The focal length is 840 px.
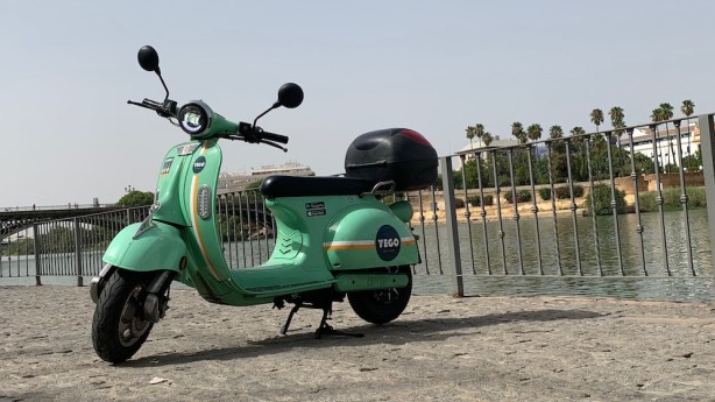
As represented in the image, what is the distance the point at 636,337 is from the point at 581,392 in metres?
1.47

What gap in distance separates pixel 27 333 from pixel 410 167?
3135mm

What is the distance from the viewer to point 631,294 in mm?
7300

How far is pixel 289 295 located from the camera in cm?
501

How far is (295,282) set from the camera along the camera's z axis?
4.98 meters

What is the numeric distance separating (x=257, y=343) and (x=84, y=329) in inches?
75.3

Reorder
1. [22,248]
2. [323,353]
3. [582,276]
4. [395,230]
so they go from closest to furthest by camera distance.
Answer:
[323,353] → [395,230] → [582,276] → [22,248]

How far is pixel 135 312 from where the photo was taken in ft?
14.2

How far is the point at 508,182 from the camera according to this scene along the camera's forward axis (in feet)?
25.8

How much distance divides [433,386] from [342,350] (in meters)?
1.24

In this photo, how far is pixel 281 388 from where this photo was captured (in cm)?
347

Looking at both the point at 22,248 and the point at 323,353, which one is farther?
the point at 22,248

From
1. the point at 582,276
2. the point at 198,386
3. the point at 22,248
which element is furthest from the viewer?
the point at 22,248

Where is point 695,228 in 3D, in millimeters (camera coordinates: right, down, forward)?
(5512, 460, 13824)

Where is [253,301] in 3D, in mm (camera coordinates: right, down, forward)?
(-609, 585, 4845)

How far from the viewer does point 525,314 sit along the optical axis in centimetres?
589

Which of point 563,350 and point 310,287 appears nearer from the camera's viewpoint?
point 563,350

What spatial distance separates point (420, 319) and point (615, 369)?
2.44 m

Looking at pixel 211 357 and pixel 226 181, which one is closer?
pixel 211 357

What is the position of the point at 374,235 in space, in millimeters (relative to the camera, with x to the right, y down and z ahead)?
(105, 220, 5250)

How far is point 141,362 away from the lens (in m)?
4.39

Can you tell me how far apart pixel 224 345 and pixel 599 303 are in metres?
2.87

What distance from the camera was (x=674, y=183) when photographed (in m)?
8.63
